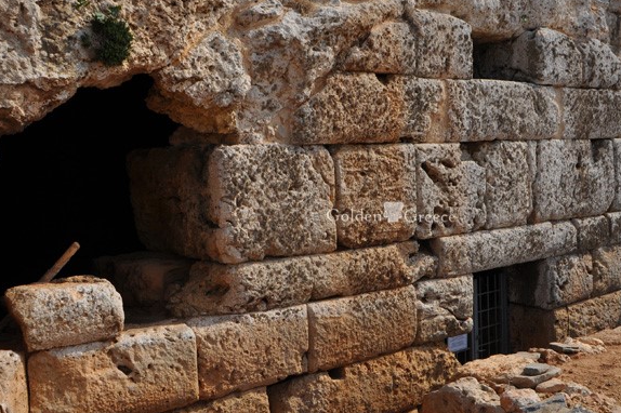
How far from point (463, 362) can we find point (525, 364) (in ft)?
5.13

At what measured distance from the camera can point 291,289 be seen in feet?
19.6

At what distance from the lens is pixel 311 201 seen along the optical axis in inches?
238

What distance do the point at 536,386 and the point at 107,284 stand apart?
305 cm

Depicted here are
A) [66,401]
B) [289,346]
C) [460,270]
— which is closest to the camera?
[66,401]

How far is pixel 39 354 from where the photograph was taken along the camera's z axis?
4946mm

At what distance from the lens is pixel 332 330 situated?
6.18 meters

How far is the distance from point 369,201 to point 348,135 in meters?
0.56

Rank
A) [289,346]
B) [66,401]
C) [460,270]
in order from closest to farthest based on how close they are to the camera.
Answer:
1. [66,401]
2. [289,346]
3. [460,270]

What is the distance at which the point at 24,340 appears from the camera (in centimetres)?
494

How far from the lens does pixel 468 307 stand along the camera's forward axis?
7.22 metres

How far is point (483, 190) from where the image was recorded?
23.9ft

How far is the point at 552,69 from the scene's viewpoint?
7.95 meters

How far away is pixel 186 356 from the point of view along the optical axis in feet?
18.0

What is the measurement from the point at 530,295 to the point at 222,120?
408cm

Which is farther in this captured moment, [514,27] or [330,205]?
[514,27]

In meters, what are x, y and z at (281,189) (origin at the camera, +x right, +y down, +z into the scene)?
(-0.20, -0.12, 5.90)

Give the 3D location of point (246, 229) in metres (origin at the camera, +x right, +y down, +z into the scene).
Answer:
(-0.44, 0.16, 5.71)

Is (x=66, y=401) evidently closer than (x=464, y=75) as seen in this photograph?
Yes

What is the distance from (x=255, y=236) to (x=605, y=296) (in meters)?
4.74

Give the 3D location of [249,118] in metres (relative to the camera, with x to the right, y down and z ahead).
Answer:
(-0.43, -0.63, 5.83)

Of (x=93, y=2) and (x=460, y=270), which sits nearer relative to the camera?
(x=93, y=2)

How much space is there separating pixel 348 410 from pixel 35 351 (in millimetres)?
2505
